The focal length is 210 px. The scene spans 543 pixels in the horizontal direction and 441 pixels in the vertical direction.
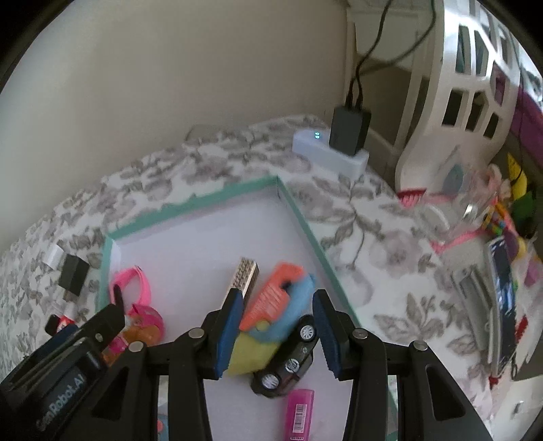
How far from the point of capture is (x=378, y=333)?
0.158 m

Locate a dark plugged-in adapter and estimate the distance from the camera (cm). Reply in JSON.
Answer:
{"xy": [350, 134], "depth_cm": 23.0}

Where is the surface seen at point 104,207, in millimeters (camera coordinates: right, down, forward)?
(-300, -56, 273)

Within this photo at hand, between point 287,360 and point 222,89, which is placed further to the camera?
point 222,89

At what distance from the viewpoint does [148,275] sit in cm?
19.7

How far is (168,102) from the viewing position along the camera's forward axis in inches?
12.25

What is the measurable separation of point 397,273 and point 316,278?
0.090m

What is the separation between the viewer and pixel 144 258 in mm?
208

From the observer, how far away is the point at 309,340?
0.439ft

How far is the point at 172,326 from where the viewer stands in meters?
0.167

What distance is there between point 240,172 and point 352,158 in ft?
0.518

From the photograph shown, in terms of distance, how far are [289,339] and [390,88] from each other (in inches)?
22.57

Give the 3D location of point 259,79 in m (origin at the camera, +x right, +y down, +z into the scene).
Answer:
(-0.032, -0.325, 0.335)

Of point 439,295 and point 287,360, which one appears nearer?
point 287,360

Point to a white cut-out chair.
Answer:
(475, 85)

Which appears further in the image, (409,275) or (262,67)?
(262,67)

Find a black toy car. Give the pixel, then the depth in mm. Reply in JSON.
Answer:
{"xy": [288, 363], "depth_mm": 124}

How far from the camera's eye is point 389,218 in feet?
0.762

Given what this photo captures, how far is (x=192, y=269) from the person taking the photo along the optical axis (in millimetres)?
201

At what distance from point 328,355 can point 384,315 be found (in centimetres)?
12.3
